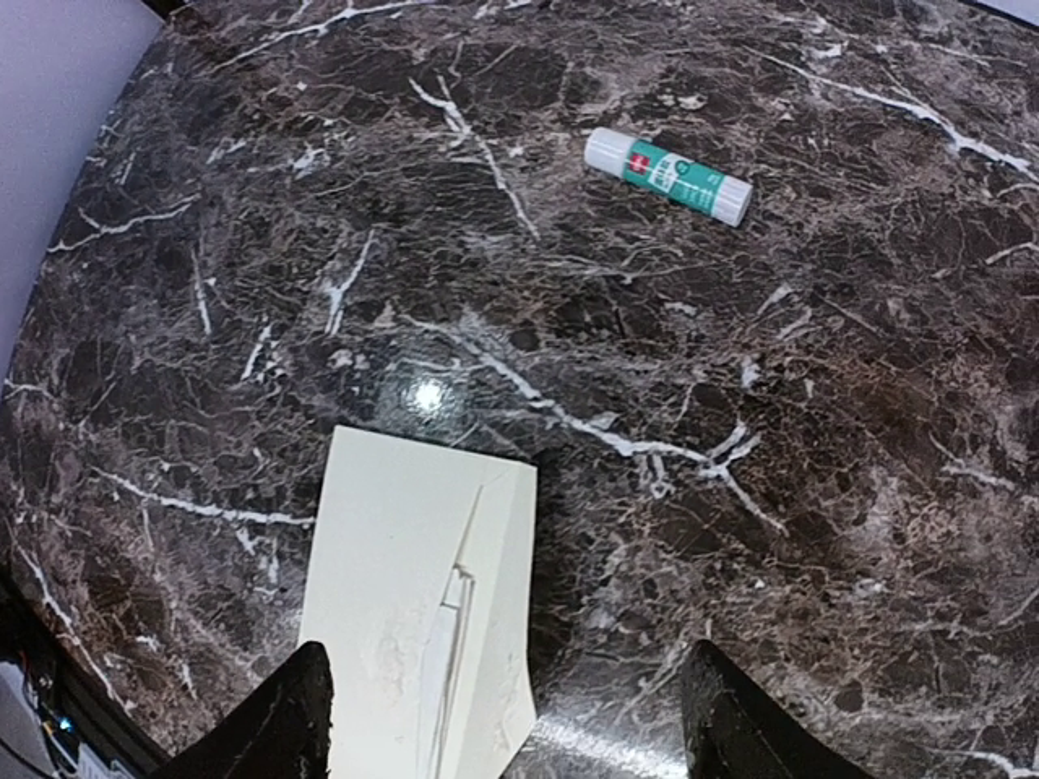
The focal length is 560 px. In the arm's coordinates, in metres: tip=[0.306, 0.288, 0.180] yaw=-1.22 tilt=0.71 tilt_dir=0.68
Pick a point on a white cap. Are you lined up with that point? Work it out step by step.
White cap: pixel (607, 146)
Spot straight below the gripper: (603, 575)
Offset right in the image ~ 0.015 m
Offset up in the image ~ 0.214 m
Image right, in the arm's axes = (cos(yaw), sin(yaw)) = (cos(-1.22), sin(-1.22)) = (0.344, -0.939)
Image up, in the arm's axes = (-sin(yaw), cos(yaw)) = (0.939, 0.344)
Move = offset right * image right + offset up * image up = 0.015 * (0.344, -0.939) + 0.214 * (0.939, 0.344) = (0.206, 0.060) m
Goal = tip + move = (0.306, 0.288) + (0.206, 0.060) = (0.512, 0.348) m
Length of the move = sqrt(0.206**2 + 0.060**2) = 0.215 m
Lined up (within 0.02 m)? 0.215 >= 0.02, so no
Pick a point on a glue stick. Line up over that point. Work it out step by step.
Glue stick: pixel (711, 193)
Spot straight below the gripper: (603, 575)
Offset right in the image ~ 0.065 m
Offset up in the image ~ 0.180 m
Image right, in the arm's axes = (cos(yaw), sin(yaw)) = (cos(-1.22), sin(-1.22)) = (0.344, -0.939)
Image up, in the arm's axes = (-sin(yaw), cos(yaw)) = (0.939, 0.344)
Move = offset right * image right + offset up * image up = 0.065 * (0.344, -0.939) + 0.180 * (0.939, 0.344) = (0.191, 0.001) m
Goal = tip + move = (0.306, 0.288) + (0.191, 0.001) = (0.497, 0.289) m
Length of the move = sqrt(0.191**2 + 0.001**2) = 0.191 m
Lined up before the move (within 0.02 m)? 0.191 >= 0.02, so no
